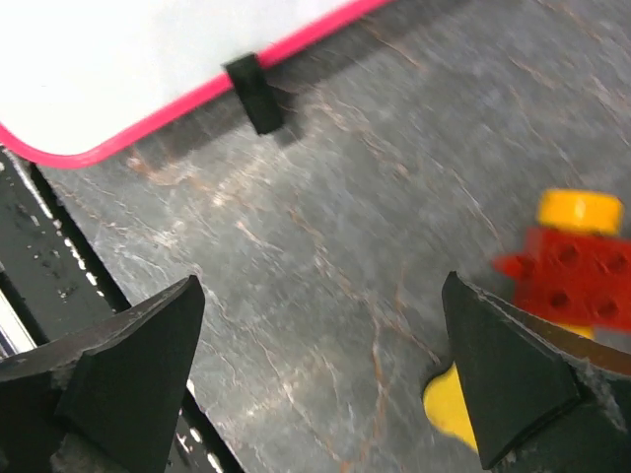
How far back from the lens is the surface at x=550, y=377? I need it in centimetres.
7.8
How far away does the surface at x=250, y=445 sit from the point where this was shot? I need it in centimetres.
20.0
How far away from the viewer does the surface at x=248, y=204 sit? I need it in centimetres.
19.6
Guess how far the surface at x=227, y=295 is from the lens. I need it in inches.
7.8
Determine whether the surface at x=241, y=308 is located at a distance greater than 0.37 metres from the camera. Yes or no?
No
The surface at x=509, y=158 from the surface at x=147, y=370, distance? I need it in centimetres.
15.5
